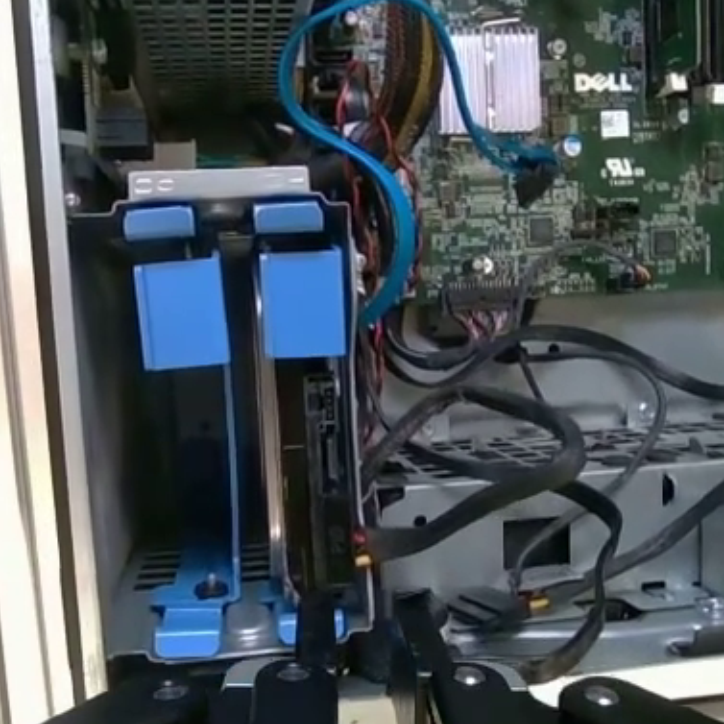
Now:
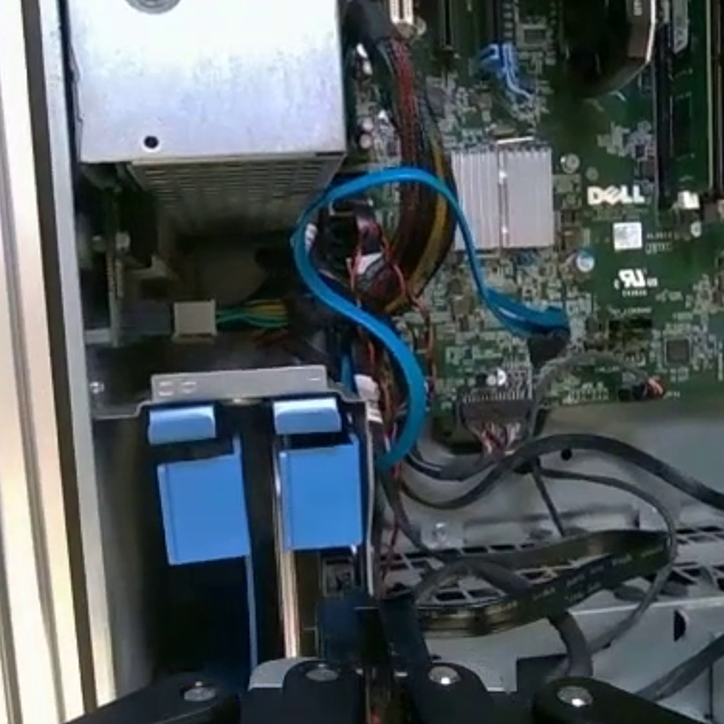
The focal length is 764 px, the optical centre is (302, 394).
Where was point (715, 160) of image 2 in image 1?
[703, 45]
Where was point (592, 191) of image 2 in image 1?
[579, 77]
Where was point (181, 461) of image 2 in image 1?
[159, 262]
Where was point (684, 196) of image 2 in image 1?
[672, 79]
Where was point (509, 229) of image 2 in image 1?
[496, 111]
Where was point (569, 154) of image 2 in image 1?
[556, 39]
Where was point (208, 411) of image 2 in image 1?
[187, 210]
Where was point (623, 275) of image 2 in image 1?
[610, 164]
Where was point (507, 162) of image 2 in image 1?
[494, 44]
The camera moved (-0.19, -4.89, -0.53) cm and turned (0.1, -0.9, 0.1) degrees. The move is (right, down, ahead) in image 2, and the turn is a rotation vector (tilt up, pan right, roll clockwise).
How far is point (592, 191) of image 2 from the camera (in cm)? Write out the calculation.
Same point in image 1: (579, 77)
Lens distortion: small
With the camera's turn undone = (579, 77) rotated by (-0.1, 0.9, -0.1) degrees = (592, 76)
Parallax in y = 76 - 191 = -115 px
Pixels from centre = 76 - 394 = -318 px
Depth = (focal length * move down - pixels from centre * move ahead) / parallax = (764 * (-4.89) - (-318) * (-0.53)) / (-115) = (-3735.96 - 168.54) / (-115) = -3904.5 / (-115) = 34.0 cm
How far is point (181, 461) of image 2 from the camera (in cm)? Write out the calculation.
Same point in image 1: (159, 262)
Lens distortion: small
With the camera's turn undone = (159, 262) rotated by (-0.1, 0.9, -0.1) degrees = (171, 264)
Parallax in y = 264 - 461 = -197 px
Pixels from centre = 264 - 394 = -130 px
Depth = (focal length * move down - pixels from centre * move ahead) / parallax = (764 * (-4.89) - (-130) * (-0.53)) / (-197) = (-3735.96 - 68.9) / (-197) = -3804.86 / (-197) = 19.3 cm
